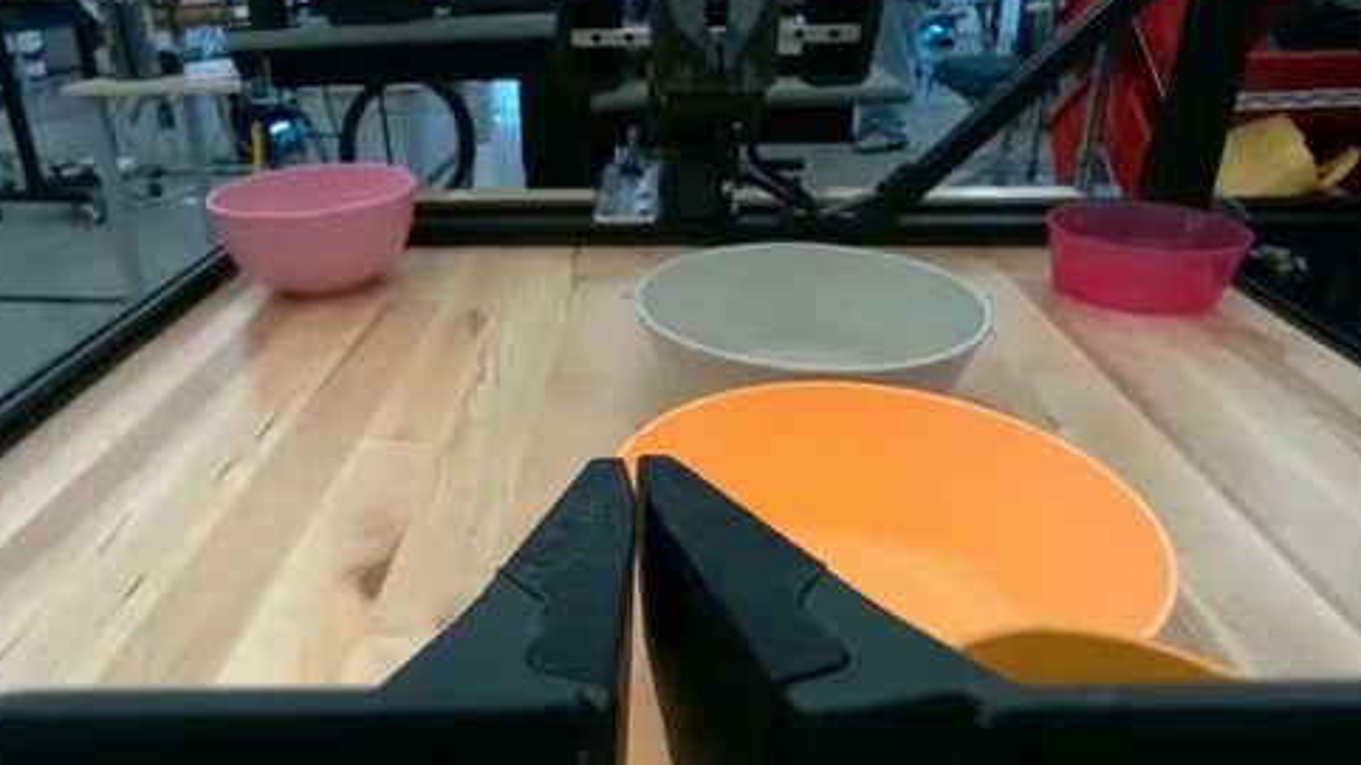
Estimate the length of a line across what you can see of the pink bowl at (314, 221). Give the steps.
True size ~ 13.1 cm
Opposite edges: (221, 239), (410, 221)
Size in pixels = sqrt((410 - 221)**2 + (239 - 221)**2) = 190 px
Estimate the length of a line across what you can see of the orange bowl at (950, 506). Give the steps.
True size ~ 16.4 cm
Opposite edges: (735, 392), (1159, 628)
Size in pixels = sqrt((1159 - 735)**2 + (628 - 392)**2) = 485 px
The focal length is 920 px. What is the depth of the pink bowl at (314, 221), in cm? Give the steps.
Depth = focal length * true size / size in pixels = 920 * 13.1 / 190 = 63.4 cm
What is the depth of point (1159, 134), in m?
0.68
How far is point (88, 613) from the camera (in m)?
0.36
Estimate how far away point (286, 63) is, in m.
1.08
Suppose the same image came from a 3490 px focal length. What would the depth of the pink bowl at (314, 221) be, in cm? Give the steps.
Depth = focal length * true size / size in pixels = 3490 * 13.1 / 190 = 240.6 cm
